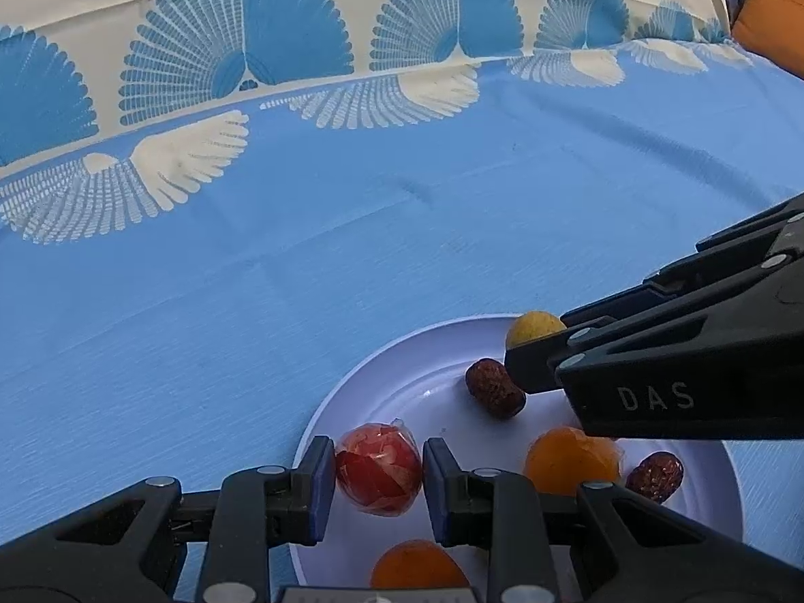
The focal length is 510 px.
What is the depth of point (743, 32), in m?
0.918
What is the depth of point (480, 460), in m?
0.227
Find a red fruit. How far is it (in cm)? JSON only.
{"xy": [379, 468], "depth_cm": 14.6}
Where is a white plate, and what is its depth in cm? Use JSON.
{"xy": [413, 379], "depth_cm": 25.1}
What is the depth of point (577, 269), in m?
0.325
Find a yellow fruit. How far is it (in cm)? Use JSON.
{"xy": [534, 323], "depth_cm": 18.8}
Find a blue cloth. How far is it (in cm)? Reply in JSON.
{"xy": [182, 342], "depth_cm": 28.8}
